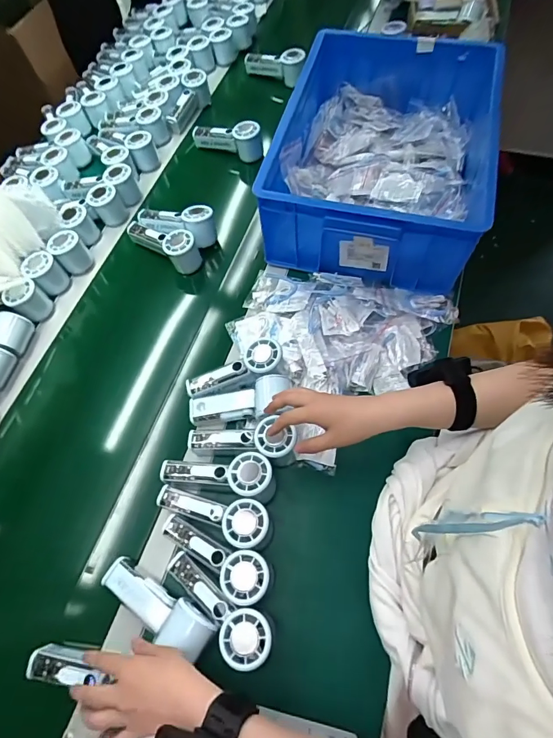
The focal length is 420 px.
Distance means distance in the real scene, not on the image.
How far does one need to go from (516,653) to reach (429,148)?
792 mm

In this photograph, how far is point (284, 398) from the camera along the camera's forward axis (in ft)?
1.662

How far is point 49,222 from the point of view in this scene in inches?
29.35

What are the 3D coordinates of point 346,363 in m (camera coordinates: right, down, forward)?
(0.105, -0.008, 0.632)

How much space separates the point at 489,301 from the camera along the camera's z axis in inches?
64.93

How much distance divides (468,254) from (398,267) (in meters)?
0.103

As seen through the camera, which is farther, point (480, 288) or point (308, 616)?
point (480, 288)

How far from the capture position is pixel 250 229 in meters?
0.754

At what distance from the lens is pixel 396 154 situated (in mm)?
761

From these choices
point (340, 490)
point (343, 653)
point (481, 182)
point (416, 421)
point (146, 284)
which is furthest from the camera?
point (146, 284)

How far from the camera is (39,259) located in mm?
726

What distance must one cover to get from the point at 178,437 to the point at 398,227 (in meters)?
0.440

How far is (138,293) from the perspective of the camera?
3.109 feet

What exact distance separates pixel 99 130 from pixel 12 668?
1.101m

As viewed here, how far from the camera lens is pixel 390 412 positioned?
1.483ft

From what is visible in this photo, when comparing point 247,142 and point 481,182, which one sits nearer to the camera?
point 481,182

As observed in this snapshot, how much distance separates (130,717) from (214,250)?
2.292 ft

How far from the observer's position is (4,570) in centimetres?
82.7

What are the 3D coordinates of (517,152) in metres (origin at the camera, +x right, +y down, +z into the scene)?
(0.837, -0.751, 1.450)

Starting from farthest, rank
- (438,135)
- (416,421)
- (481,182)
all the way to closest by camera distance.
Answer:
(438,135), (481,182), (416,421)

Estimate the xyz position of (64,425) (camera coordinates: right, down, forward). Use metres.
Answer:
(-0.490, 0.129, 0.964)

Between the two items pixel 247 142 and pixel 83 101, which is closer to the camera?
pixel 247 142

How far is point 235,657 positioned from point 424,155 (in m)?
0.822
